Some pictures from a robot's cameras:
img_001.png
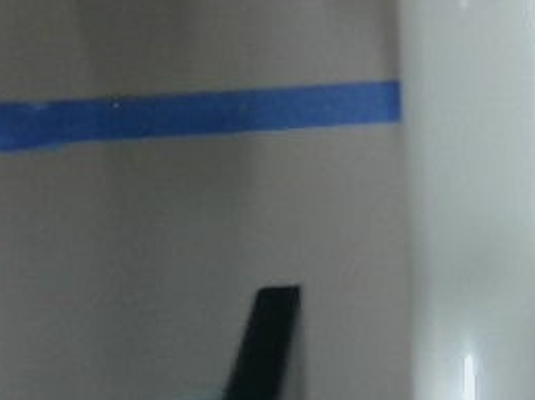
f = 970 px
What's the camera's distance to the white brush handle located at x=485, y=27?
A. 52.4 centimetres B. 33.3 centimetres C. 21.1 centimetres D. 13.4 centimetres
D. 13.4 centimetres
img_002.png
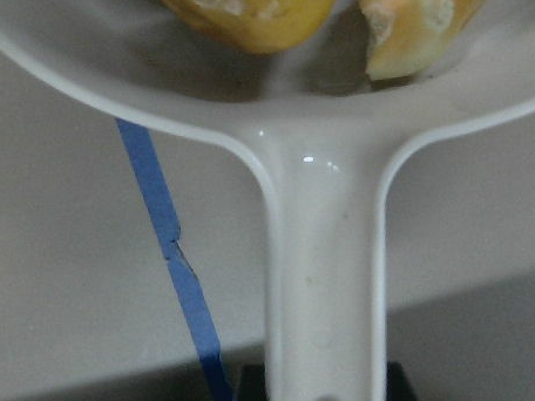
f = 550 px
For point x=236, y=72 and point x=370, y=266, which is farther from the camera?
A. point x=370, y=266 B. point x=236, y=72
B. point x=236, y=72
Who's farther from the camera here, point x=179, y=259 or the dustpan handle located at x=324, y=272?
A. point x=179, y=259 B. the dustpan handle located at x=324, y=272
A. point x=179, y=259
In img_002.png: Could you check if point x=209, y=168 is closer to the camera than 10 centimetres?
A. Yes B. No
B. No
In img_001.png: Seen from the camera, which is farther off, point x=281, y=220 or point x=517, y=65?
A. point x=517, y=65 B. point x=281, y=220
B. point x=281, y=220
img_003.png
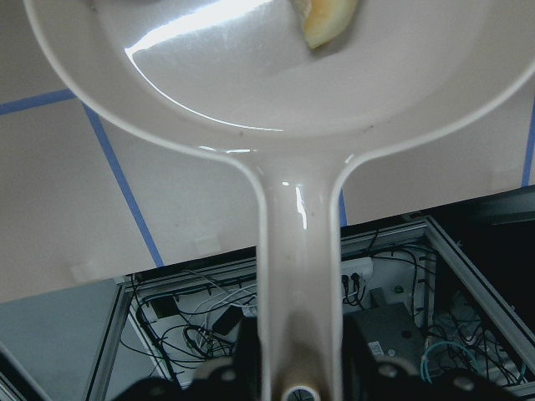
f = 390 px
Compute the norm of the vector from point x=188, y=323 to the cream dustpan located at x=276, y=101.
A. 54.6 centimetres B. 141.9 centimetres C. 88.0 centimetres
B. 141.9 centimetres
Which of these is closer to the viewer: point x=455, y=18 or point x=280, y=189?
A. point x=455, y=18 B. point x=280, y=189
B. point x=280, y=189
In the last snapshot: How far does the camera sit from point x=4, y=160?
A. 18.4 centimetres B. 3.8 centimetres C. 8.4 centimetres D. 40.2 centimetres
D. 40.2 centimetres
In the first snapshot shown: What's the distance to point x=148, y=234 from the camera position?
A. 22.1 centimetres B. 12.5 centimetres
A. 22.1 centimetres
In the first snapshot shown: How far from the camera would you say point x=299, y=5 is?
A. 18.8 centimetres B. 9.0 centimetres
A. 18.8 centimetres
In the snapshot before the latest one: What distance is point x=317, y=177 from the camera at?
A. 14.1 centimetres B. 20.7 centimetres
A. 14.1 centimetres
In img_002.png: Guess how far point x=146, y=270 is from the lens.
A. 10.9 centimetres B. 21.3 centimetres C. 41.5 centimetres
B. 21.3 centimetres
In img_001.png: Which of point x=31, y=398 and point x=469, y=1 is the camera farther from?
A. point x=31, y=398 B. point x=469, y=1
A. point x=31, y=398
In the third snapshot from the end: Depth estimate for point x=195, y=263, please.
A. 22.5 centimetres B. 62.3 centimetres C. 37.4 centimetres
A. 22.5 centimetres
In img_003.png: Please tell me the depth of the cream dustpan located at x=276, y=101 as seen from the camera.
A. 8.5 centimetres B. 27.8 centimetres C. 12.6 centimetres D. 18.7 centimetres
D. 18.7 centimetres
